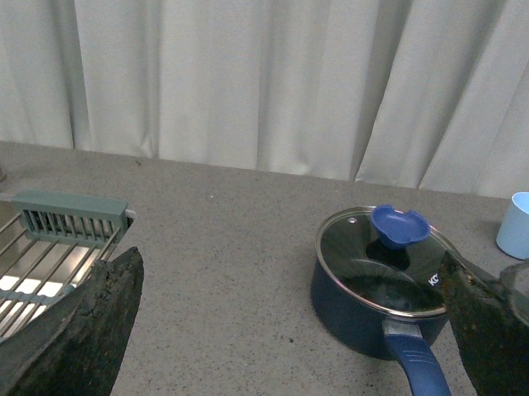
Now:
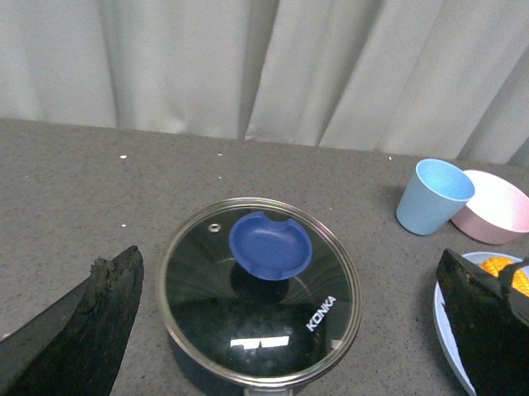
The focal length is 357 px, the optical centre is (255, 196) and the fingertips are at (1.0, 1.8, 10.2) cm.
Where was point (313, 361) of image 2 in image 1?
[435, 307]
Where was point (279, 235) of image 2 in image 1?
[404, 220]
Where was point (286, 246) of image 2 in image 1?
[410, 226]
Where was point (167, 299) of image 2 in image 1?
[324, 259]
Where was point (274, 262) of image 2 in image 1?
[403, 234]
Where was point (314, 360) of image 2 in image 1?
[436, 305]
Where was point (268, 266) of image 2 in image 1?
[399, 236]
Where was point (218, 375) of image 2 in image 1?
[365, 304]
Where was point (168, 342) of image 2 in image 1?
[313, 306]
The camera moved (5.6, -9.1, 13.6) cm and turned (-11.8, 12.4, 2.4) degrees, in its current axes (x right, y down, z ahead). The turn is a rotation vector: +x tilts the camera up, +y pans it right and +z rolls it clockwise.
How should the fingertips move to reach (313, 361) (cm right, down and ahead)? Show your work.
Same point in image 1: (435, 307)
Lens distortion: small
Corrected for the turn = (435, 307) rotated by (11.8, -12.4, -2.4) degrees = (344, 219)
Disparity in y = 219 − 361 = -142 px
Pixels from centre = 219 − 196 = 23 px
Depth = (focal length × move down − pixels from centre × move ahead) ÷ disparity = (357 × (-9.1) − 23 × 13.6) ÷ (-142) = (-3248.7 − 312.8) ÷ (-142) = -3561.5 ÷ (-142) = 25.1 cm
Right of the camera = (x − centre x) × depth ÷ focal length = (313 − 255) × 25.1 ÷ 357 = 4.1 cm
Down from the camera = (y − centre y) × depth ÷ focal length = (361 − 196) × 25.1 ÷ 357 = 11.6 cm
Offset = (right, down, depth) − fingertips = (4.1, 11.6, 25.1) − (1.0, 1.8, 10.2) = (3.1, 9.8, 14.9) cm
Would closing now pinch that exact spot? no
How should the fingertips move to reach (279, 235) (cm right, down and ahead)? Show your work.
Same point in image 1: (404, 220)
Lens distortion: small
Corrected for the turn = (404, 220) rotated by (11.8, -12.4, -2.4) degrees = (320, 142)
Disparity in y = 142 − 235 = -93 px
Pixels from centre = 142 − 196 = -54 px
Depth = (focal length × move down − pixels from centre × move ahead) ÷ disparity = (357 × (-9.1) − (-54) × 13.6) ÷ (-93) = (-3248.7 − (-734.4)) ÷ (-93) = -2514.3 ÷ (-93) = 27.0 cm
Right of the camera = (x − centre x) × depth ÷ focal length = (279 − 255) × 27.0 ÷ 357 = 1.8 cm
Down from the camera = (y − centre y) × depth ÷ focal length = (235 − 196) × 27.0 ÷ 357 = 2.9 cm
Offset = (right, down, depth) − fingertips = (1.8, 2.9, 27.0) − (1.0, 1.8, 10.2) = (0.8, 1.1, 16.8) cm
Would closing now pinch that exact spot? no
